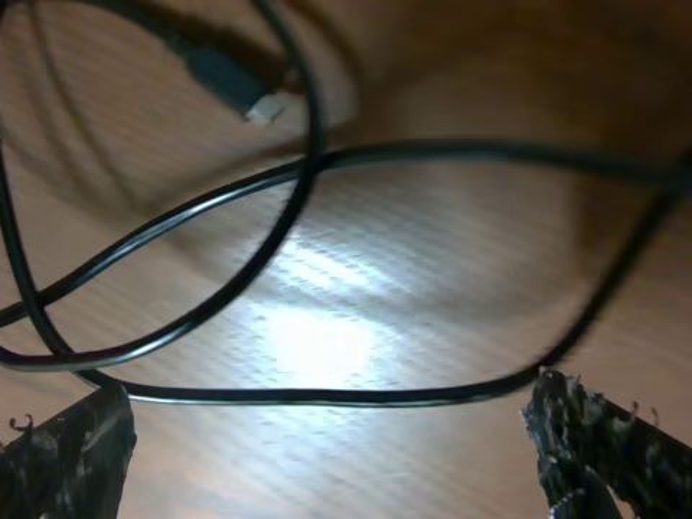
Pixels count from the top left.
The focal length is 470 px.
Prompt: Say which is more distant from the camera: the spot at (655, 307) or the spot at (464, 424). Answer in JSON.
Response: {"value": "spot at (464, 424)"}

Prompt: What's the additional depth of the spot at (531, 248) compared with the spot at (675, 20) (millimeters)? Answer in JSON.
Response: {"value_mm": 23}

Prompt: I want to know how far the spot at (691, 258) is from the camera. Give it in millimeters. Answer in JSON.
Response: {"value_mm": 116}

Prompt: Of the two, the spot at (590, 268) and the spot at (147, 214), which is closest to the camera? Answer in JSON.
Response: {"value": "spot at (590, 268)"}

